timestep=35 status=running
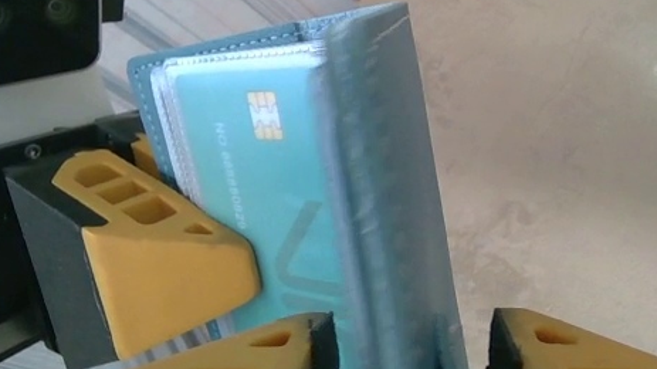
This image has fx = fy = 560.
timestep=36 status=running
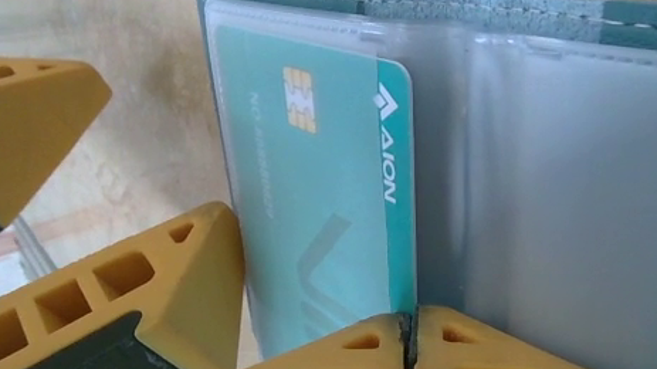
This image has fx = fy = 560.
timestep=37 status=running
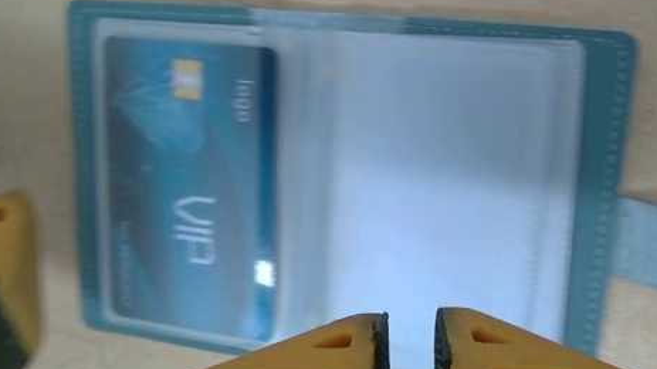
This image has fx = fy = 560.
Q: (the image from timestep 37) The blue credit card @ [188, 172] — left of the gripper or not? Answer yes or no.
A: Yes
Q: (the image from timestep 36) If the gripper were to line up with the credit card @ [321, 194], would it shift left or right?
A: Left
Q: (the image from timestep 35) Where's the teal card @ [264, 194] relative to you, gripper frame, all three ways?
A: 35 mm left, 2 mm up and 40 mm forward
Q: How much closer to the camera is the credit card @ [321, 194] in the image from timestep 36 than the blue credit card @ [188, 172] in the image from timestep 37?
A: 57 mm
